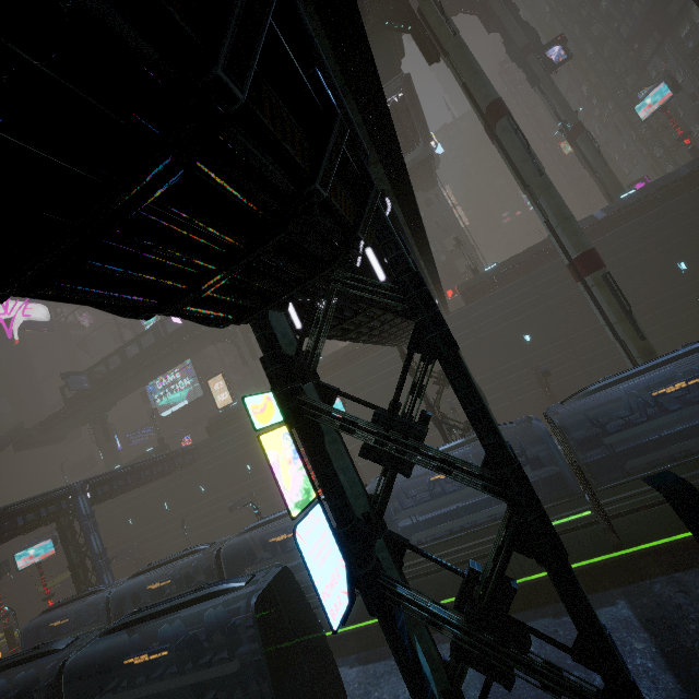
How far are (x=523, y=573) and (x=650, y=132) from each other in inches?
2357

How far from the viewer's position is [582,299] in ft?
91.8

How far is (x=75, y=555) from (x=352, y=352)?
2760 cm

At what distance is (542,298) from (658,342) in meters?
8.56

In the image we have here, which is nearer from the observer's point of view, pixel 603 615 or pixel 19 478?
pixel 603 615

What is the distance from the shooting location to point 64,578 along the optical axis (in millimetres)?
43969

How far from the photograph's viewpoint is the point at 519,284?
29234 millimetres

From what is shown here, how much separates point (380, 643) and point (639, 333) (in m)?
17.6

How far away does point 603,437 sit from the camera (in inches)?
537

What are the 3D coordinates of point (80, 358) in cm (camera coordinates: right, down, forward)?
(-5099, 176, 6619)

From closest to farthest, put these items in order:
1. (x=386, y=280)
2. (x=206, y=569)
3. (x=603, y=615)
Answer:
(x=386, y=280)
(x=603, y=615)
(x=206, y=569)

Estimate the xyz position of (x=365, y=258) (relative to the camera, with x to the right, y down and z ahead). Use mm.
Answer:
(330, -1898, 7273)

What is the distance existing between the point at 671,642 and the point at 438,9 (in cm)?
2781

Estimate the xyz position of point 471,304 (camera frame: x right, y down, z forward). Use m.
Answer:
(10.61, -3.95, 30.44)

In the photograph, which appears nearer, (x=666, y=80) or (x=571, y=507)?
(x=571, y=507)

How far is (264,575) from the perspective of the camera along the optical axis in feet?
63.0

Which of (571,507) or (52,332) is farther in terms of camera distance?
(52,332)

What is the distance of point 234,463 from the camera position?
3781 cm

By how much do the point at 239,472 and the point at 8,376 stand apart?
6922 centimetres

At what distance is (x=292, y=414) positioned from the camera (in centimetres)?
561

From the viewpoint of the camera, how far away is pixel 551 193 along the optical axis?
17.0m

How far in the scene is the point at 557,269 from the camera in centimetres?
2838

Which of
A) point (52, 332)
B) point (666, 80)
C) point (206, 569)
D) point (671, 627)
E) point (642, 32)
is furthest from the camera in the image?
point (52, 332)
